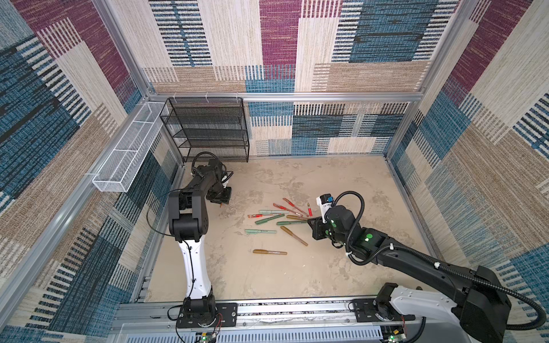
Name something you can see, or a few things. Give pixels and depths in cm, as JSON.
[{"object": "aluminium front rail", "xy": [129, 323], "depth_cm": 73.9}, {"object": "white wire mesh basket", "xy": [118, 171], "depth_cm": 72.0}, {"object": "black wire mesh shelf", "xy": [203, 129], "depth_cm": 111.1}, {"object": "brown pen diagonal", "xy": [291, 233], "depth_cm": 92.8}]
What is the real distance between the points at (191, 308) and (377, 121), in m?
1.120
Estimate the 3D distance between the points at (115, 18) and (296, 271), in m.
1.102
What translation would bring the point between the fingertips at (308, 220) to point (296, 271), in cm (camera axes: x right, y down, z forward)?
-4.4, 20.3, 3.3
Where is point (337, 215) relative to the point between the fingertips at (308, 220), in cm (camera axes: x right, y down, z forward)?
4.9, -5.5, -20.8
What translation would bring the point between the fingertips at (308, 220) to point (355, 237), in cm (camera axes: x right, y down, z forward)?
10.2, 0.8, -20.0
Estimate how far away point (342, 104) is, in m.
1.026
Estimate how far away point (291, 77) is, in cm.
90.8
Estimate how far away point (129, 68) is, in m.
0.838
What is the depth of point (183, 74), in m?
0.890
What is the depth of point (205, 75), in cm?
89.3
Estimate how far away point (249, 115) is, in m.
1.064
